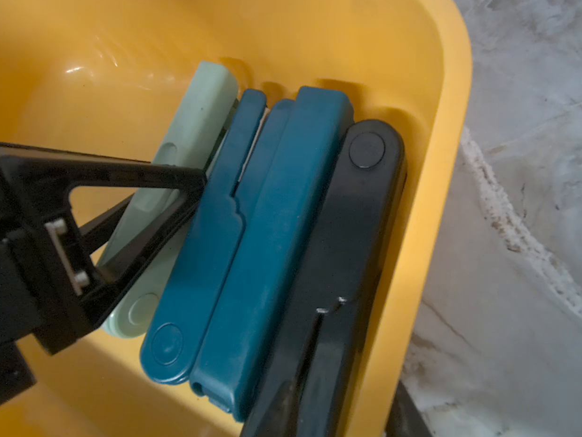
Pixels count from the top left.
<question>Estimate the distance that separates the spot at 111,179 and the black pliers at 350,212. Give it in meters. Return JSON.</question>
<answer>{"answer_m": 0.089}</answer>
<question>distance from camera to the black pliers at 350,212? Give it in meters. Return JSON.</question>
<answer>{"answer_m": 0.125}</answer>
<question>How much farther into the scene does the spot at 555,105 lie than the spot at 7,241? Give it in meters. Return JSON.</question>
<answer>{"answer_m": 0.028}</answer>
<question>Where along the depth axis is the spot at 422,331, counting from the camera? Give it in meters. Return JSON.</question>
<answer>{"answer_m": 0.135}</answer>
<question>What's the range from the camera to the spot at 579,43? Give it in meters. Return JSON.</question>
<answer>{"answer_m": 0.135}</answer>
